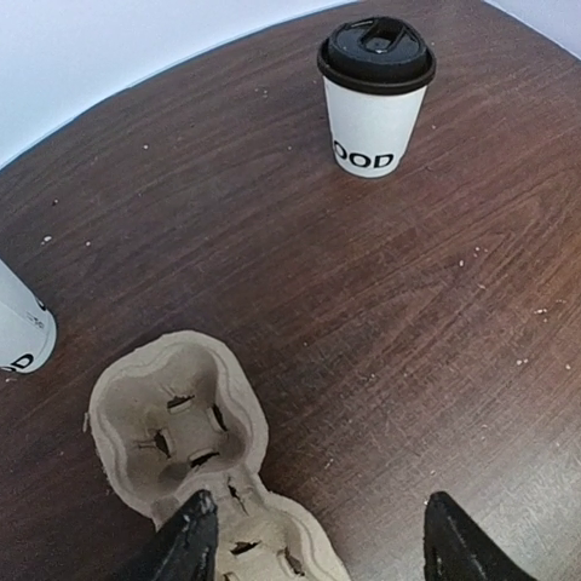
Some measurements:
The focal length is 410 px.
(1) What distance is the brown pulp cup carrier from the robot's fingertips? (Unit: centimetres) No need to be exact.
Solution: Roughly 20 centimetres.
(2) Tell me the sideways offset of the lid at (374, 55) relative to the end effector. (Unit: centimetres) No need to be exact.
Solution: Right by 4 centimetres.
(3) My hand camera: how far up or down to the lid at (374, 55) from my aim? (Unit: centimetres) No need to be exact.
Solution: Up by 14 centimetres.
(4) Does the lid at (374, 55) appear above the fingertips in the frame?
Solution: Yes.
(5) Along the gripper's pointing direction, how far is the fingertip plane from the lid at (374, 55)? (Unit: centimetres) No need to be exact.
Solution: Roughly 23 centimetres.
